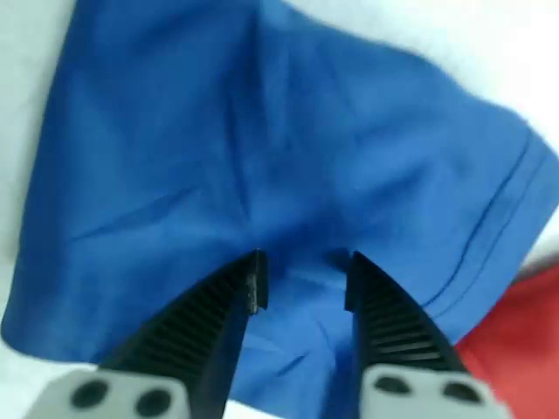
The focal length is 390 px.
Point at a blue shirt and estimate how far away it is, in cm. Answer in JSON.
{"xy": [261, 148], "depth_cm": 14.2}
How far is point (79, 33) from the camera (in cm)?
13.1
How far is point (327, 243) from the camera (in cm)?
14.7
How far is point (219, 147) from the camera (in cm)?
14.4
